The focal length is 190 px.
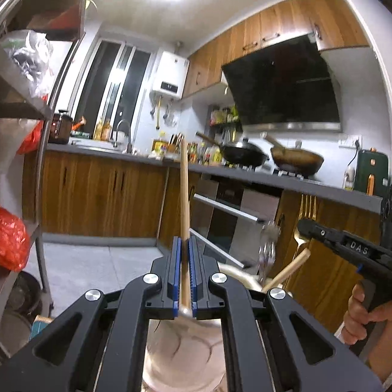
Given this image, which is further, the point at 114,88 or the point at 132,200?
the point at 114,88

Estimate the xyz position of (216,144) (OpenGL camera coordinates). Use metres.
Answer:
(0.134, 0.332, -1.169)

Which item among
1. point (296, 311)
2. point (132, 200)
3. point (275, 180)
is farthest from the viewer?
point (132, 200)

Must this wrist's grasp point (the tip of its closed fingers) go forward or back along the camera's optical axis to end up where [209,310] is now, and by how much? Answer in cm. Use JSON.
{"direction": "back", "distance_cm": 6.7}

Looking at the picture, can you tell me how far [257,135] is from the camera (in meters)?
1.450

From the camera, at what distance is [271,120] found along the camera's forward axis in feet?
4.087

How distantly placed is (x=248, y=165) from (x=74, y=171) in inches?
48.49

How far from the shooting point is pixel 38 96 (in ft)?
0.898

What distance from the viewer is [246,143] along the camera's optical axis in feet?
3.835

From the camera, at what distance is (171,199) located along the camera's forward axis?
1.455m

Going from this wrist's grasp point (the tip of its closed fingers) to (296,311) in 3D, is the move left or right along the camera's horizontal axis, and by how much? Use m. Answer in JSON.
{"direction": "right", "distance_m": 0.050}

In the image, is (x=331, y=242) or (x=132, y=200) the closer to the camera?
(x=331, y=242)

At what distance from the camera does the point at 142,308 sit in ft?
0.199

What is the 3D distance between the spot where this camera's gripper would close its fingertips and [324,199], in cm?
55.7

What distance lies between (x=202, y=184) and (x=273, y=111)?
77.2cm

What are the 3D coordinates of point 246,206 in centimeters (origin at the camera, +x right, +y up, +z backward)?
(22.5, -4.7, -80.8)

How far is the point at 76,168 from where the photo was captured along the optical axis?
114.4cm

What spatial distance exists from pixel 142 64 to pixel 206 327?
2.491 m

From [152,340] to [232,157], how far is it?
3.885ft

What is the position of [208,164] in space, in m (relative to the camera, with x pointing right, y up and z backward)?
(0.124, 0.304, -1.760)

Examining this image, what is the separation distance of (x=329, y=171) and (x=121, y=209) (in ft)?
4.996

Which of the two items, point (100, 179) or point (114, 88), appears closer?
point (100, 179)

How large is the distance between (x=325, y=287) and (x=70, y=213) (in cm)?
156.9

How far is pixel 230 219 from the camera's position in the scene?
2.904ft

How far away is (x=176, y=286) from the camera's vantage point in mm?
75

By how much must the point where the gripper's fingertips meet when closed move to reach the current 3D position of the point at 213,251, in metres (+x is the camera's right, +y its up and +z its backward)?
(0.102, -0.261, -0.828)

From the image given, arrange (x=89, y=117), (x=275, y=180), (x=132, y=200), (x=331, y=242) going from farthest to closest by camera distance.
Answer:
(x=89, y=117)
(x=132, y=200)
(x=275, y=180)
(x=331, y=242)
